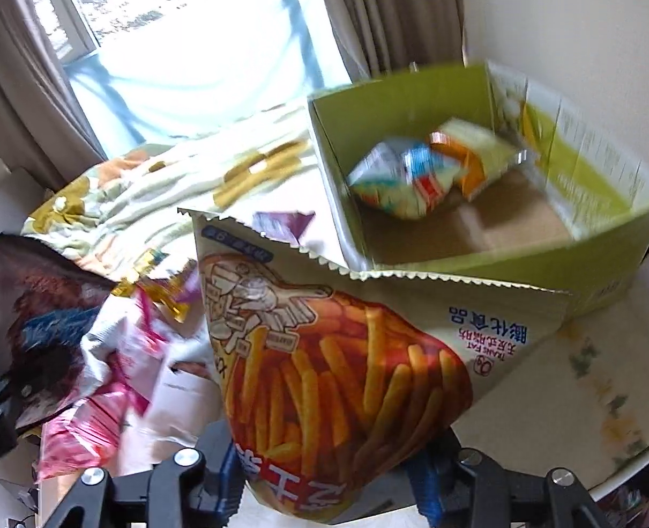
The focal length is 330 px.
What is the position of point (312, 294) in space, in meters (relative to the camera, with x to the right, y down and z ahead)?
(-0.003, 0.007, 0.079)

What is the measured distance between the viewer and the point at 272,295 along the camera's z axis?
7.9 centimetres

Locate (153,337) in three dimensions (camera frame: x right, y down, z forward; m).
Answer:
(-0.162, 0.065, 0.278)

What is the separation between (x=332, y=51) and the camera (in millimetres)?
1243

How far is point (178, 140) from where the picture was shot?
1133 mm

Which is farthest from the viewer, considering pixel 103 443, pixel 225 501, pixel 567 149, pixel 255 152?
pixel 255 152

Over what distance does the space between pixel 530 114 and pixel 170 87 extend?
1.41 meters

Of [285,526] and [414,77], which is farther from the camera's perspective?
[414,77]

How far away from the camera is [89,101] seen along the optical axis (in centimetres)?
109.0

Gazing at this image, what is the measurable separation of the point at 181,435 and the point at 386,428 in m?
0.22

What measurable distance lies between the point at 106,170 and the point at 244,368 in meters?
1.31

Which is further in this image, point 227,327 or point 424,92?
point 424,92

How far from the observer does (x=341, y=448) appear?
0.214 feet

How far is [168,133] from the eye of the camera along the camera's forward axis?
4.334 feet

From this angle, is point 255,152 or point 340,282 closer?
point 340,282

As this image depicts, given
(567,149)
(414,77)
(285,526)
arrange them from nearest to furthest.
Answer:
1. (285,526)
2. (567,149)
3. (414,77)

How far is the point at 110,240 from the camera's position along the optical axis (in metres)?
0.83

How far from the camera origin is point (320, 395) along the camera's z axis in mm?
68

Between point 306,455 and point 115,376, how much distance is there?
294 millimetres

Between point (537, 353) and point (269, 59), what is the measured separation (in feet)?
4.75

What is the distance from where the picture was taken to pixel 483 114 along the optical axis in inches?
13.88

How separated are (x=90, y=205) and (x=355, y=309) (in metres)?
1.23

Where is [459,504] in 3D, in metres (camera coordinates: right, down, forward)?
(0.032, 0.055, 0.057)
